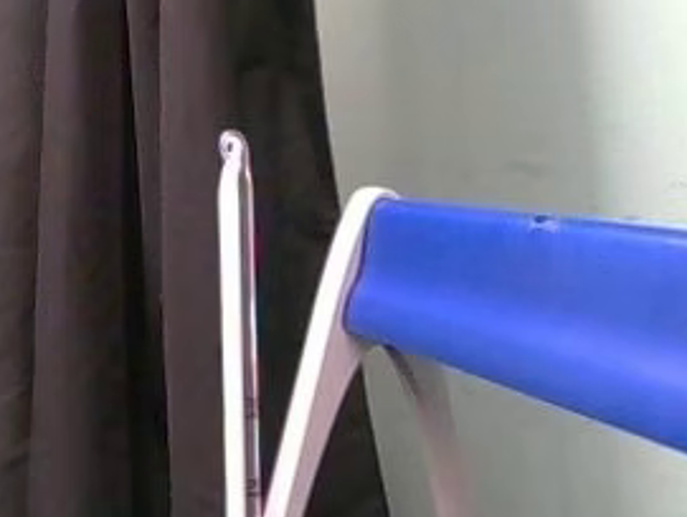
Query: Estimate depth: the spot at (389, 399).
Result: around 1.248 m
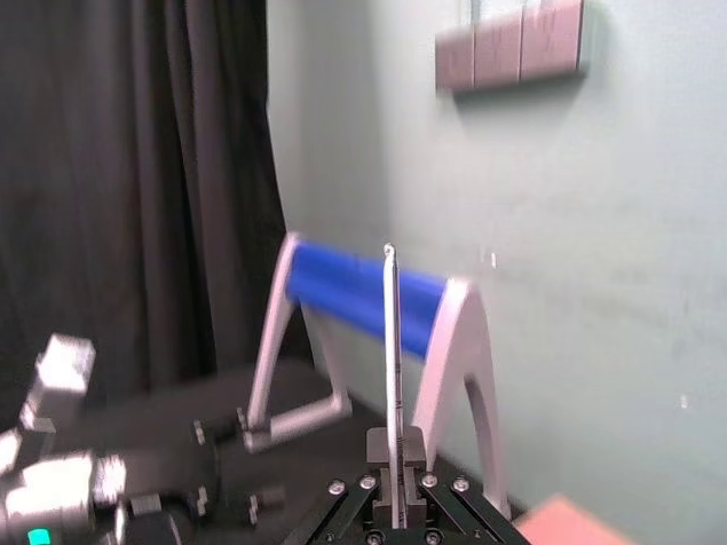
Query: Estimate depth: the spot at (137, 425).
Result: around 0.647 m
